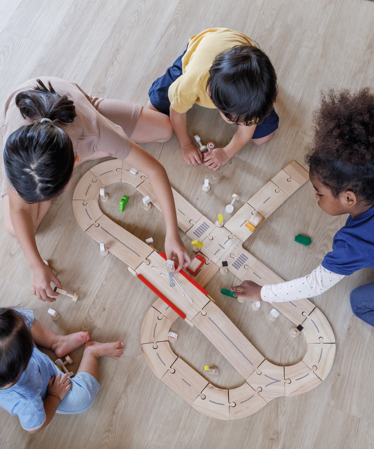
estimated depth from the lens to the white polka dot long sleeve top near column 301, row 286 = 51.0 inches
